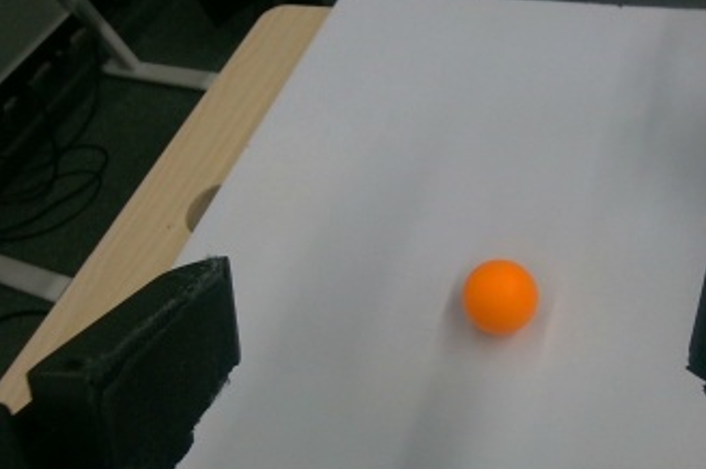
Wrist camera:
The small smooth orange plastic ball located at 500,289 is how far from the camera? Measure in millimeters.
239 mm.
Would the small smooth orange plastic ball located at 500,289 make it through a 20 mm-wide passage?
no
